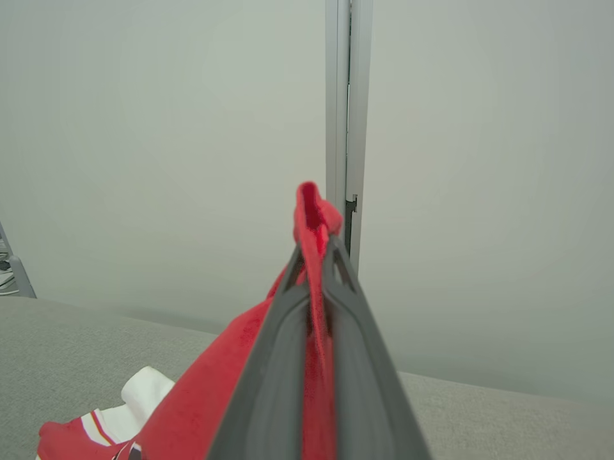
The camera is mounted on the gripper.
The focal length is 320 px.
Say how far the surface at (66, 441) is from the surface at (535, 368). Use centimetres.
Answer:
72.0
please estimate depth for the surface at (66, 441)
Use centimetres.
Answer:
26.7
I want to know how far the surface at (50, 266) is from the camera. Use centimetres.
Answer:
91.4
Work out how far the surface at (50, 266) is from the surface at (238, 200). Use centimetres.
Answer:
67.8
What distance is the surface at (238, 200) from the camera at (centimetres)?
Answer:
63.9
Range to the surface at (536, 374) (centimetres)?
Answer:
57.5
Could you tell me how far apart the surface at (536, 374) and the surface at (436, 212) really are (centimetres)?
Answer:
38.8
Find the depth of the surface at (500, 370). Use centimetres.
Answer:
59.7
